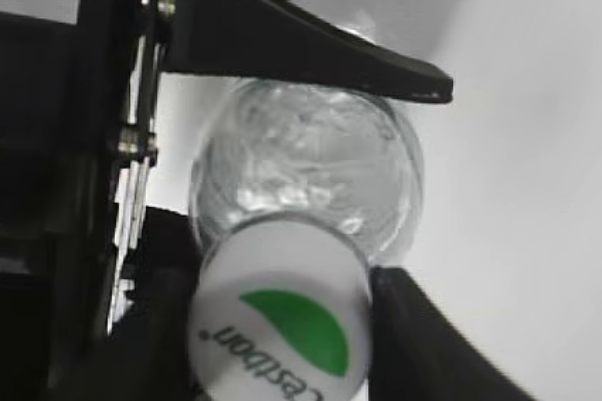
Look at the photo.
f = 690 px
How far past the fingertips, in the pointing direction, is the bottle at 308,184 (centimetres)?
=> 4.5 cm.
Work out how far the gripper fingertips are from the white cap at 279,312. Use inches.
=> 0.6 in.
